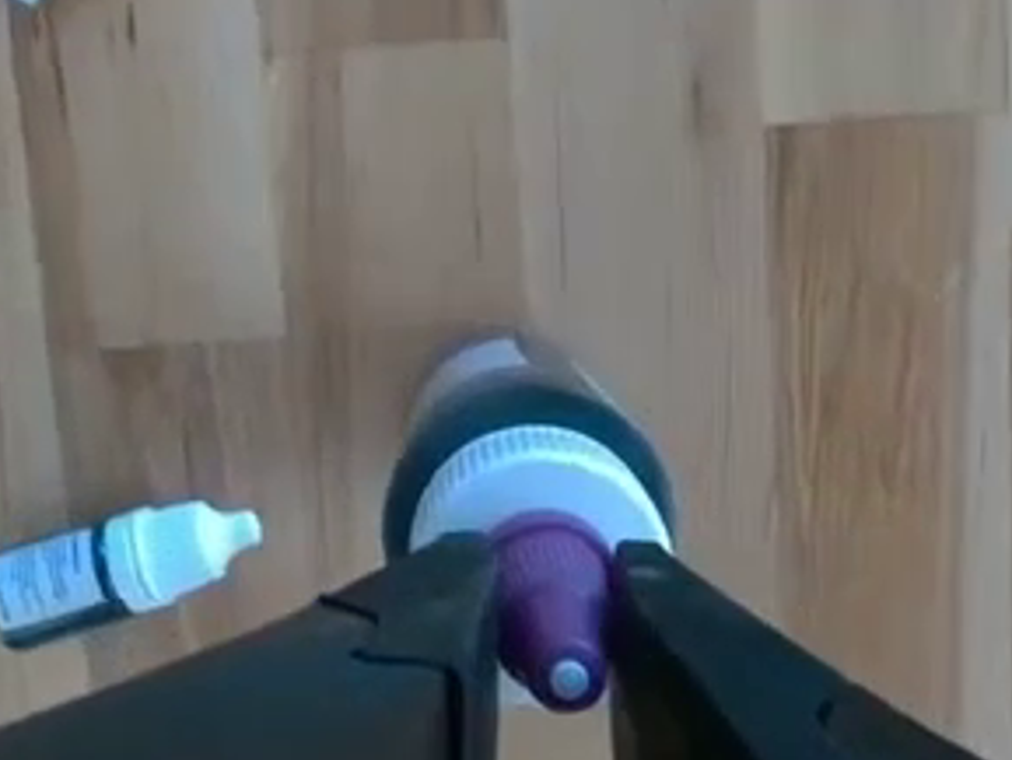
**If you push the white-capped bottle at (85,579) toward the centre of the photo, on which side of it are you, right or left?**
left

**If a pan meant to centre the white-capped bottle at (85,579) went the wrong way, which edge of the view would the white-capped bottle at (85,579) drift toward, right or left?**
left

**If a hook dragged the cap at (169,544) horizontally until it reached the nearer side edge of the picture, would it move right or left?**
left

